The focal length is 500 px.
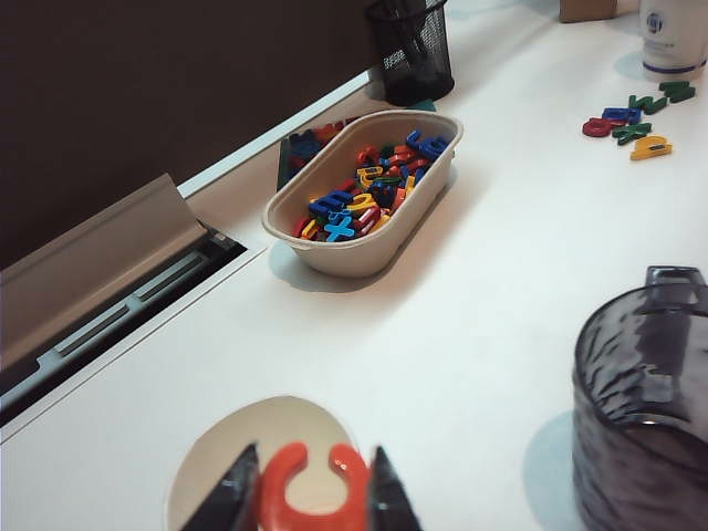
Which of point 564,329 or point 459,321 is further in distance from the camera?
point 459,321

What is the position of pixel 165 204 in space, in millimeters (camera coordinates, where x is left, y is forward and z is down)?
(185, 470, -58)

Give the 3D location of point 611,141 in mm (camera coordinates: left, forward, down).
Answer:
(-213, 433, -108)

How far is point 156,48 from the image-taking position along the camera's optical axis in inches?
17.70

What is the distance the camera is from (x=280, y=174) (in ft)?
1.726

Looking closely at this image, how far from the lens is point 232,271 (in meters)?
0.421

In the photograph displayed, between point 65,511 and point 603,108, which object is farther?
point 603,108

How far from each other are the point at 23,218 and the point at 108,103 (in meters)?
0.121

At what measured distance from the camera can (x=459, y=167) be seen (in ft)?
1.504

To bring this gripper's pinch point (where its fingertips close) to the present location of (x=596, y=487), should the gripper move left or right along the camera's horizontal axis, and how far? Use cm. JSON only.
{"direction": "right", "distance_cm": 9.6}

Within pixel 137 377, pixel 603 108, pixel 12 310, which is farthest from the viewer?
pixel 603 108

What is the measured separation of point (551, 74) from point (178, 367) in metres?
0.479

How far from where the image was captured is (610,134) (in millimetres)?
441

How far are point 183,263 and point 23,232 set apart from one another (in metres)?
0.132

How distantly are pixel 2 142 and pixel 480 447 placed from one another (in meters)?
0.416

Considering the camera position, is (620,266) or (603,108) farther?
(603,108)

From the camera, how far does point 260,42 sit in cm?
51.7

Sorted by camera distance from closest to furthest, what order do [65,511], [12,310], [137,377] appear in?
1. [65,511]
2. [137,377]
3. [12,310]

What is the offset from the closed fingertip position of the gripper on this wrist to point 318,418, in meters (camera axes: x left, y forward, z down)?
(0.009, 0.105, 0.023)

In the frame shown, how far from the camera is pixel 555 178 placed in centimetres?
41.3

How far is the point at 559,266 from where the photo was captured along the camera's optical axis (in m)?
0.340

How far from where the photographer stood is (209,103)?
1.654 ft

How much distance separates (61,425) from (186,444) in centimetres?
10.2

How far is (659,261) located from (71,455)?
1.288ft

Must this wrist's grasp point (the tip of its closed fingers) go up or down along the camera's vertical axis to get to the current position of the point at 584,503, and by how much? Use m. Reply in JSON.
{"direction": "down", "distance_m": 0.060}

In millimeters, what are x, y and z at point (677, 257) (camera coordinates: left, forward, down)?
(-201, 322, -6)

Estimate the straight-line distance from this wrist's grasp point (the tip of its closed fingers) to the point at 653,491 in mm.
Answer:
123
